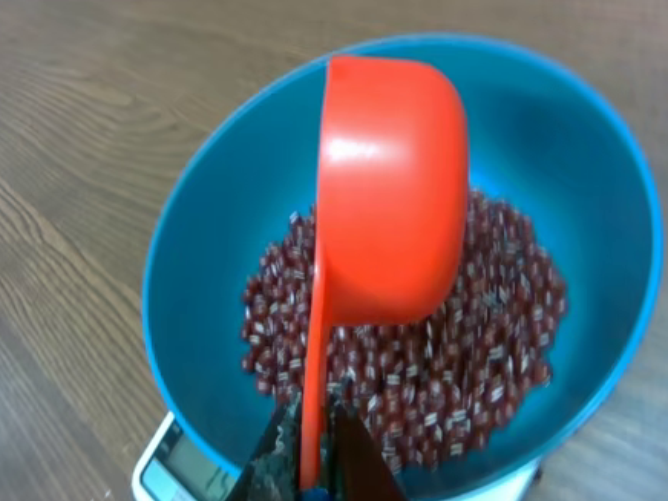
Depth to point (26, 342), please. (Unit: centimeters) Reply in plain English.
From where the picture was taken, point (26, 342) is about 33.0cm away.
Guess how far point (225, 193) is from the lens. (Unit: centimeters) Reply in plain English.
Seen from the camera, point (225, 193) lies at a depth of 21.3cm.
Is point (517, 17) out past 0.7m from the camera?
No.
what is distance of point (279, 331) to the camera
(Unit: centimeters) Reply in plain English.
Point (279, 331) appears at a camera distance of 20.5cm.
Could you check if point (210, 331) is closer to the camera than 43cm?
Yes.
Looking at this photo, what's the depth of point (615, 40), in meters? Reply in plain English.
The distance between the lens and point (615, 40) is 0.291m.
